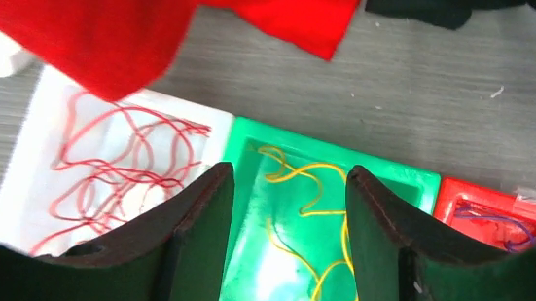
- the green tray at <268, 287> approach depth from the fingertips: 0.020 metres
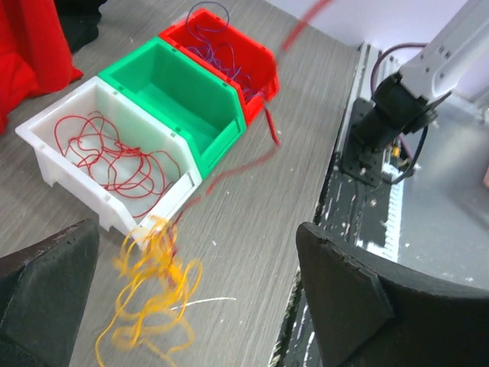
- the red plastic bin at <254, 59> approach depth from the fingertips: 0.414 metres
